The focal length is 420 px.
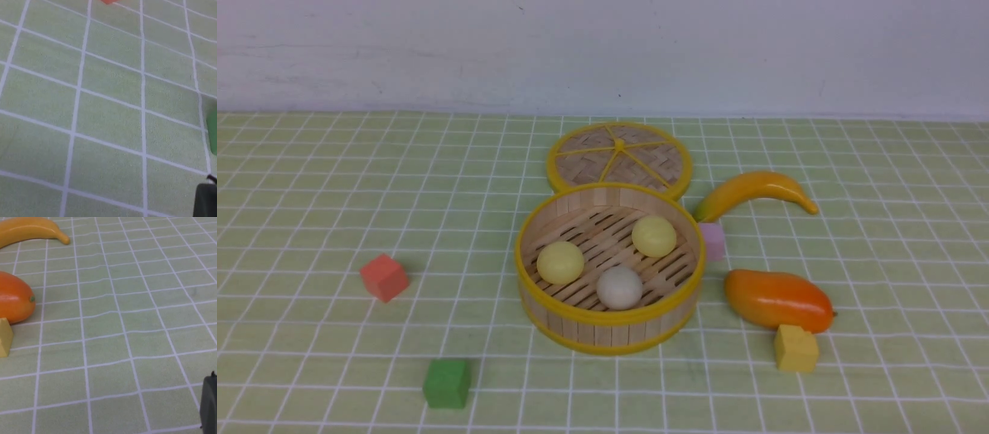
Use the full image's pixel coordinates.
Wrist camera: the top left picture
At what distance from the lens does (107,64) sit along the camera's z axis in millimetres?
311

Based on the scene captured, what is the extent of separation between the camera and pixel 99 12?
0.351m

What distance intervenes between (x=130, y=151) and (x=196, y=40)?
164 millimetres

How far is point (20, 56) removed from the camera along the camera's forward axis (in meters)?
0.278

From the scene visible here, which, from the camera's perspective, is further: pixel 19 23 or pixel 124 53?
pixel 124 53

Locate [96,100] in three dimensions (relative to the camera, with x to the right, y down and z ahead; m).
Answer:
(-0.008, -0.006, 0.282)

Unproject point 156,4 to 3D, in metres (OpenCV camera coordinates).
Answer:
(0.045, -0.098, 0.399)

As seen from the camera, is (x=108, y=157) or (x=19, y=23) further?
(x=19, y=23)

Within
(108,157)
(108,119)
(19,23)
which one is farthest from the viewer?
(19,23)

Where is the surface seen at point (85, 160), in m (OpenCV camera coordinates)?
(-0.013, 0.030, 0.246)

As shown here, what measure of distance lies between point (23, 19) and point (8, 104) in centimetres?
8.4

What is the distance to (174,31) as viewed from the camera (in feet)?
1.252

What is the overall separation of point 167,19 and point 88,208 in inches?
8.82

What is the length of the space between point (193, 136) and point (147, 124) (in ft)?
0.120

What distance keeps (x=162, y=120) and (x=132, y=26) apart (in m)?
0.101

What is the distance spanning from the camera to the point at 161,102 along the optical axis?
30.9cm

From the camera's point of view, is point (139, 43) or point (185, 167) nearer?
point (185, 167)

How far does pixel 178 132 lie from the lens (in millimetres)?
295

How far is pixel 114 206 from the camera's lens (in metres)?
0.234

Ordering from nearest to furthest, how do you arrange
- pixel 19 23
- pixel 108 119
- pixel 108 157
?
pixel 108 157 → pixel 108 119 → pixel 19 23

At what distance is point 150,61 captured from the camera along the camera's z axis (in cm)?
33.6

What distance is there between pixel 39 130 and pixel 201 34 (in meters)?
0.216

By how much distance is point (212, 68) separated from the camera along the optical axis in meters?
0.368
